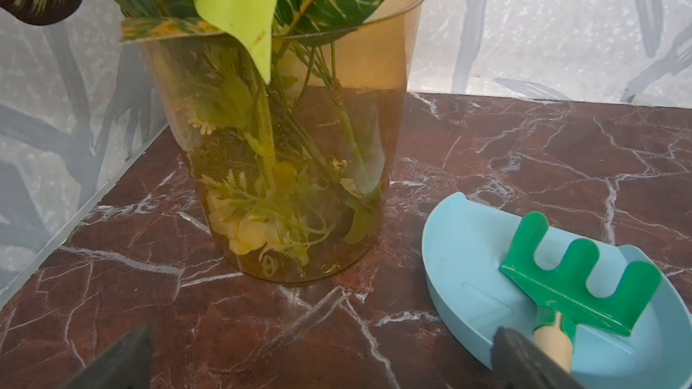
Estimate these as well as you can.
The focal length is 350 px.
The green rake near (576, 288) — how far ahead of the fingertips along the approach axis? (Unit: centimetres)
About 9.1 centimetres, forward only.

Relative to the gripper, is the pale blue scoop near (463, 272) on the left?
No

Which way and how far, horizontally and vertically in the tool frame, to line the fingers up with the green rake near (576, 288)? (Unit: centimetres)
The in-plane displacement from the gripper axis to the green rake near (576, 288) amounts to 15.8 centimetres to the right and 7.8 centimetres down.

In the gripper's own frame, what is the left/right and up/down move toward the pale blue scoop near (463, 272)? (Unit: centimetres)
Go 10.0 centimetres to the right and 9.0 centimetres down.

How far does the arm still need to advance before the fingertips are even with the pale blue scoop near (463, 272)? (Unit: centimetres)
11.6 centimetres in the pointing direction.

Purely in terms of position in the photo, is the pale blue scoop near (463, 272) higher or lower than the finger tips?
The pale blue scoop near (463, 272) is higher in the photo.

